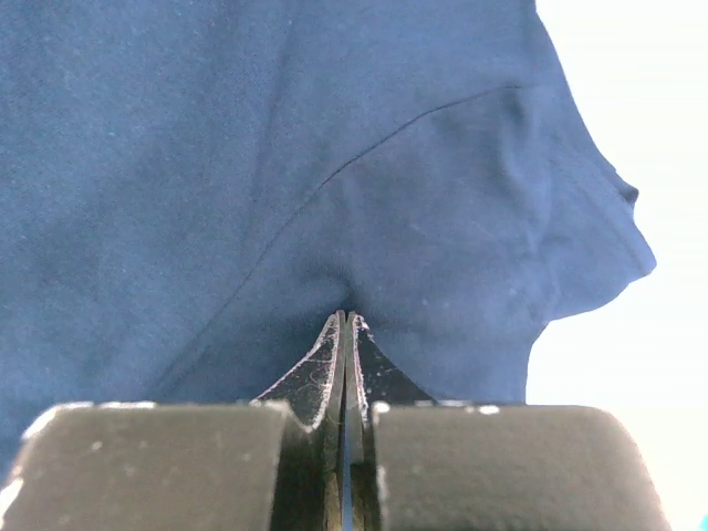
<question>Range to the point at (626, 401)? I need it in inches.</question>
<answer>9.8</answer>
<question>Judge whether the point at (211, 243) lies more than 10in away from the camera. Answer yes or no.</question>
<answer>No.</answer>
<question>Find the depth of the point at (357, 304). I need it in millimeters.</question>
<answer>156</answer>
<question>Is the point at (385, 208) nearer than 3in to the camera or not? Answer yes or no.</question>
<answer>No.</answer>
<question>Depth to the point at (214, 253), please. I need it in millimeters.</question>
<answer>132</answer>
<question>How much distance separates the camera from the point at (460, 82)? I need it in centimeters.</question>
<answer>15.9</answer>
